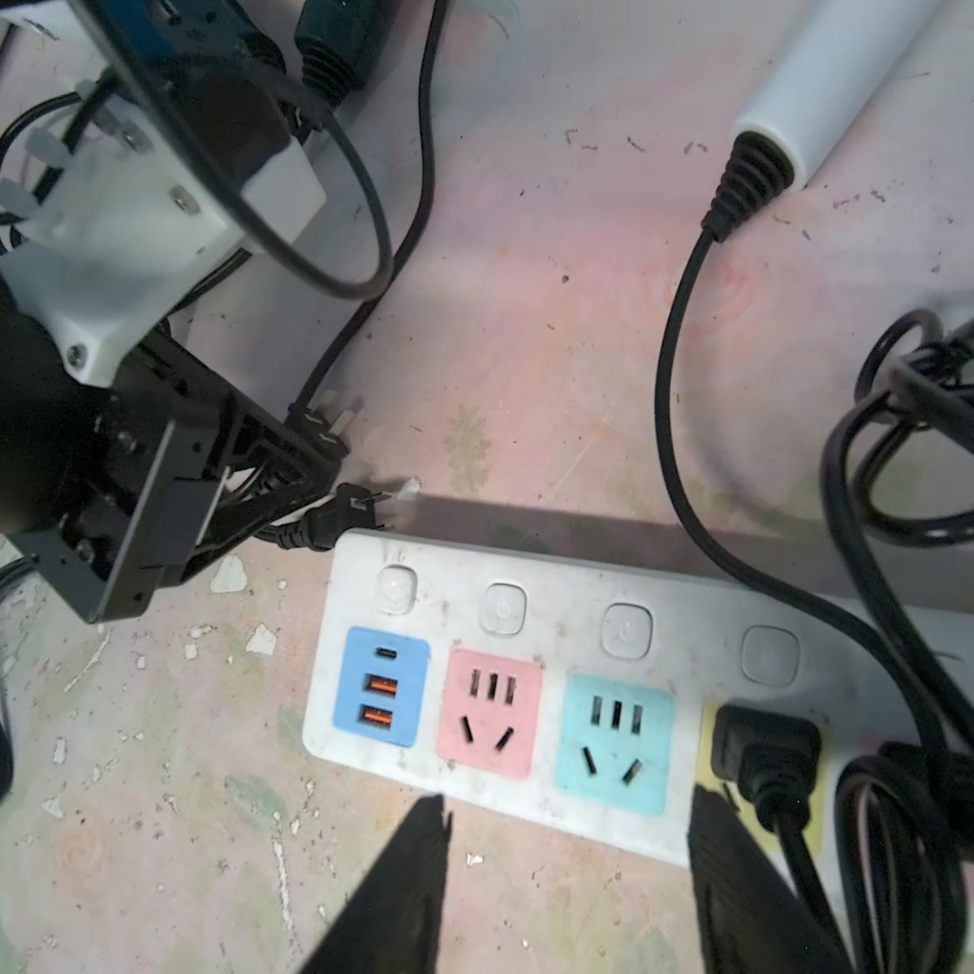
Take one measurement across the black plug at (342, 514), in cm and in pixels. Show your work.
Physical span: about 4.6 cm
Edge pixels: (285, 549), (379, 493)
Span in pixels = sqrt((379 - 285)^2 + (549 - 493)^2) = 109 px
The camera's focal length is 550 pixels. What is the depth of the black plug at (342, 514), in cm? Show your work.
Distance from the camera = focal length * physical span / span in pixels = 550 * 4.6 / 109 = 23.2 cm
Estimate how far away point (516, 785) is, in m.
0.173
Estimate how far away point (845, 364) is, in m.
0.191
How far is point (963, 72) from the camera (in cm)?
19.4
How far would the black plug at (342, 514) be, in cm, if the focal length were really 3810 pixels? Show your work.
Distance from the camera = focal length * physical span / span in pixels = 3810 * 4.6 / 109 = 160.8 cm
